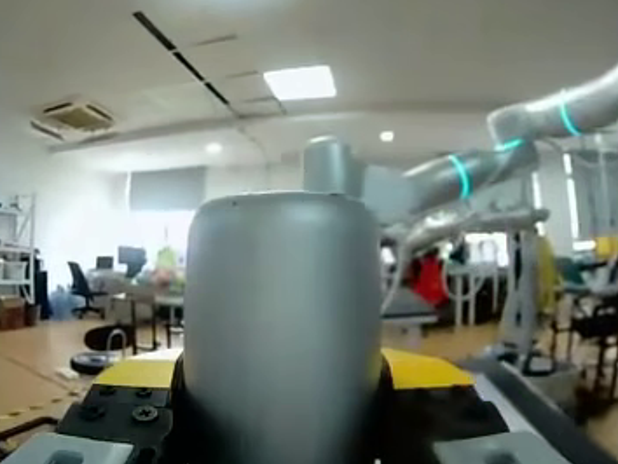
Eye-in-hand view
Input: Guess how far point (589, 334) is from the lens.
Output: Around 1.927 m.
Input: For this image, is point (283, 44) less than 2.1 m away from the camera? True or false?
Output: False.
